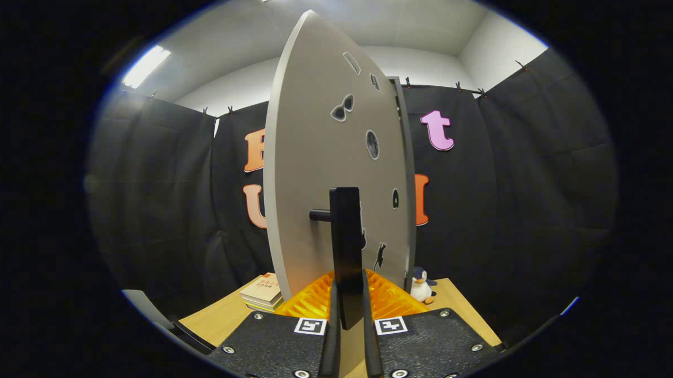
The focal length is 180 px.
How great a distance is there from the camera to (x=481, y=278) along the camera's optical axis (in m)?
0.686

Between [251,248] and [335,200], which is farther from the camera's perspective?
[251,248]

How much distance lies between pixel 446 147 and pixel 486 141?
0.281 m

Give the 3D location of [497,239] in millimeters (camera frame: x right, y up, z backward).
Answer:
(885, -318, -682)

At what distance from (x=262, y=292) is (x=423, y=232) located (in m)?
0.792

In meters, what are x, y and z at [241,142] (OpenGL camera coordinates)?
(-0.612, 0.343, -1.034)

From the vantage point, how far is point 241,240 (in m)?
0.988

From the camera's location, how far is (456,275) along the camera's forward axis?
741 mm

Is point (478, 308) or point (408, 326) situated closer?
point (408, 326)

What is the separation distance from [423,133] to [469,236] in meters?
0.664

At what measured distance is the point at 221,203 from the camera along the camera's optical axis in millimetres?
1001

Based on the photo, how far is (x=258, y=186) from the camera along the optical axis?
972mm

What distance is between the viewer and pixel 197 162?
927mm

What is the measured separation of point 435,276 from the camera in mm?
775

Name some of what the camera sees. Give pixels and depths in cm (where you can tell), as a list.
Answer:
- shoe cabinet door (315, 169)
- wooden counter (220, 321)
- small penguin toy (421, 284): 56.6 cm

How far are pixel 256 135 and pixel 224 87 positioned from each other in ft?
3.194

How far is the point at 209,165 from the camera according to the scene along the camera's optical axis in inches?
39.78

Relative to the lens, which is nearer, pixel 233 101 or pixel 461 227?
pixel 461 227
